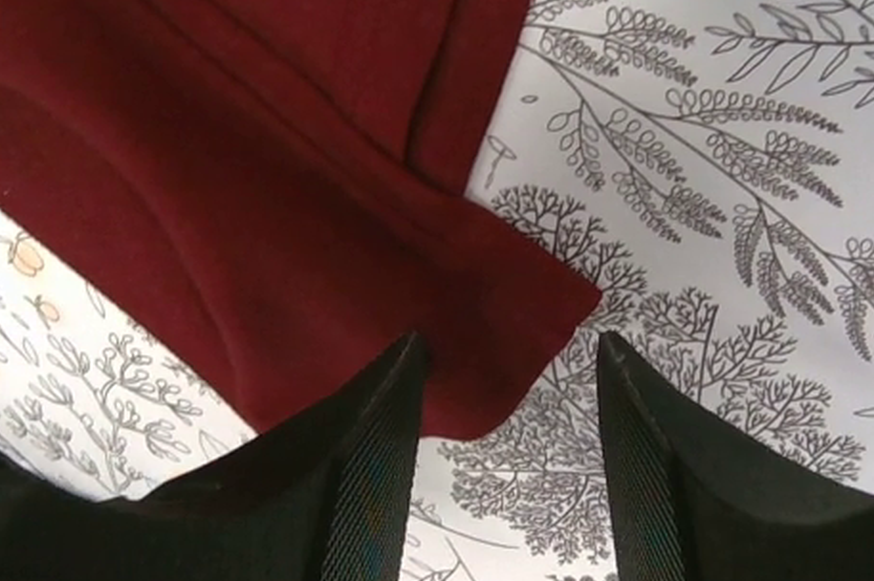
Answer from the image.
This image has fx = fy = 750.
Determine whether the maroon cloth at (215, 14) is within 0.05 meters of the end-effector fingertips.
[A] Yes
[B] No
B
